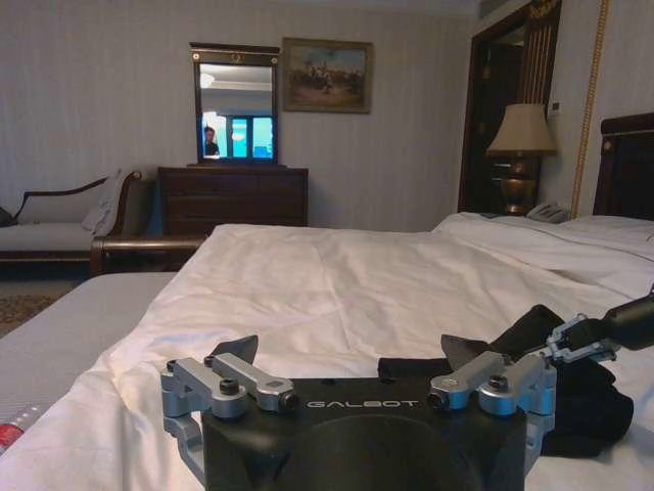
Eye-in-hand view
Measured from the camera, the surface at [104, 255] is 172.2cm away.
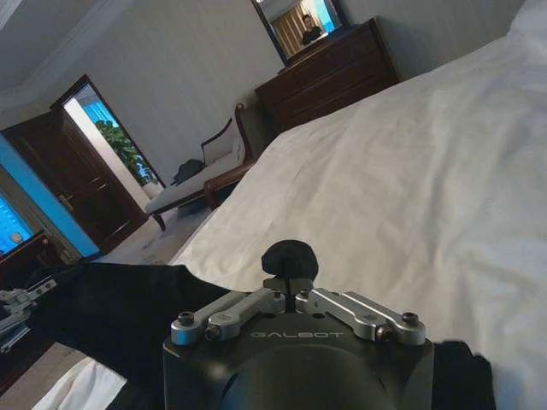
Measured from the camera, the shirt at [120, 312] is 33.8cm away.
